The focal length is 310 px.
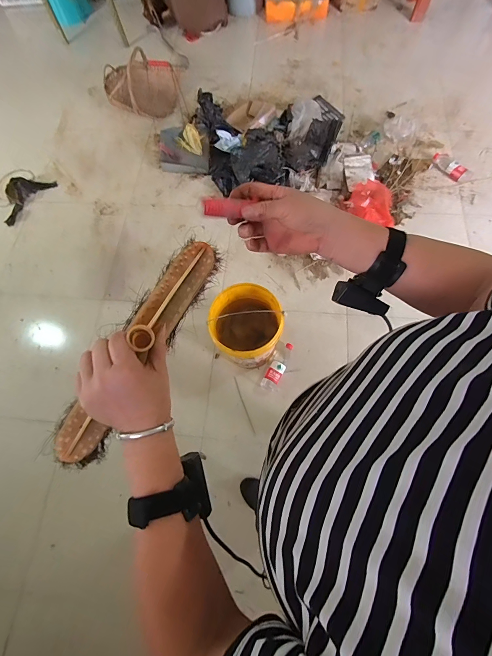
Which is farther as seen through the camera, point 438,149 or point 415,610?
point 438,149

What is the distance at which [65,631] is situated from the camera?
3.448 feet

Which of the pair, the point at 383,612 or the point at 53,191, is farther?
the point at 53,191

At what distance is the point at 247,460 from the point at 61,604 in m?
0.82

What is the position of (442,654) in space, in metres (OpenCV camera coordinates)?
(0.084, 0.140, 0.133)

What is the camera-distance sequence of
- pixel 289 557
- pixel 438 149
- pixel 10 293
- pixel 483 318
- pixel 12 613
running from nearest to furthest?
1. pixel 289 557
2. pixel 483 318
3. pixel 12 613
4. pixel 10 293
5. pixel 438 149

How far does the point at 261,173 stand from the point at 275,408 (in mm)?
1106

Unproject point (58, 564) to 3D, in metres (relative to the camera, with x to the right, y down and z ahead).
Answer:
(-0.687, 0.867, 1.136)

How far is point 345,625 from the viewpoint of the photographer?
16.4 centimetres

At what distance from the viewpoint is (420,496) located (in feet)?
0.57

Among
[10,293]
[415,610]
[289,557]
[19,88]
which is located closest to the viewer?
[415,610]

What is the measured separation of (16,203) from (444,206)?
2.13 m

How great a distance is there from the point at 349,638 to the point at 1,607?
4.818ft

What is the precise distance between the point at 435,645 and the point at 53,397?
145.9 centimetres

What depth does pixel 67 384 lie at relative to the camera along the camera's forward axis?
1.29 m

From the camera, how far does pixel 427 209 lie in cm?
150.1

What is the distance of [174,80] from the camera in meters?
1.70

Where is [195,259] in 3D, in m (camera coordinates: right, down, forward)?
(-0.068, -0.092, 0.417)

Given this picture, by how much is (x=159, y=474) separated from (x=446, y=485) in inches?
9.55

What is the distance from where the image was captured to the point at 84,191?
1.61 metres

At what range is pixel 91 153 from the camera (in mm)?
1667

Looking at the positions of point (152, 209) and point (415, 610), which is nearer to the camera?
point (415, 610)

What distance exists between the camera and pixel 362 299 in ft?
1.31
